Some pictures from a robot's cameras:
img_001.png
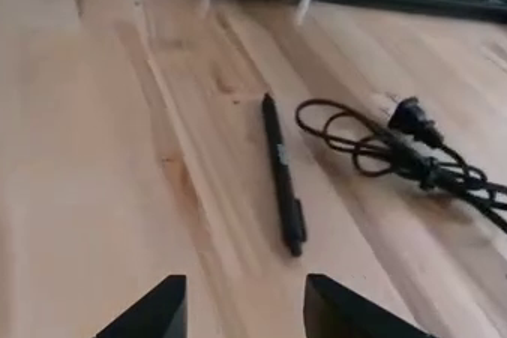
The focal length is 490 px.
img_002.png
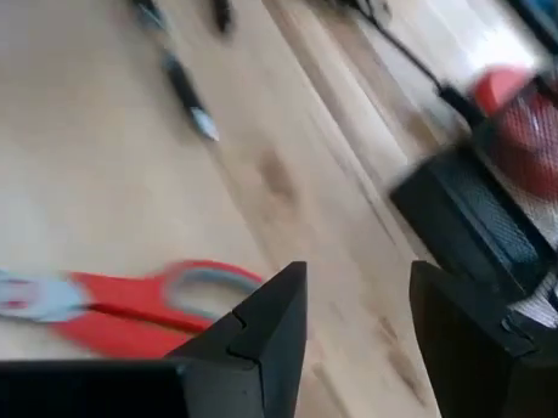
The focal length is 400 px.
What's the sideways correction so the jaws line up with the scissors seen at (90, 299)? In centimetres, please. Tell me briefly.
From here, 10.6 centimeters to the left.
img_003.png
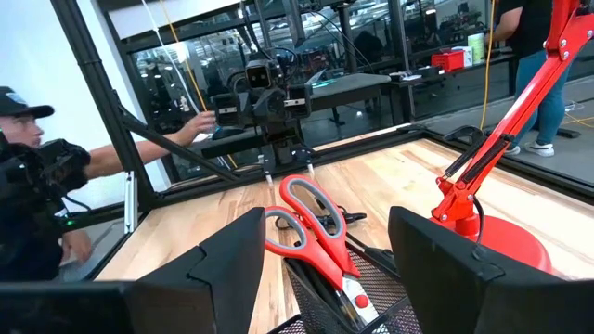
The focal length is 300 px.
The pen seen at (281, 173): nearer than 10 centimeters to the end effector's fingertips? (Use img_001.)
No.
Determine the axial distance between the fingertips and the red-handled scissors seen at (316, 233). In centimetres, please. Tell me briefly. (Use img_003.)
The red-handled scissors seen at (316, 233): 12.2 centimeters.
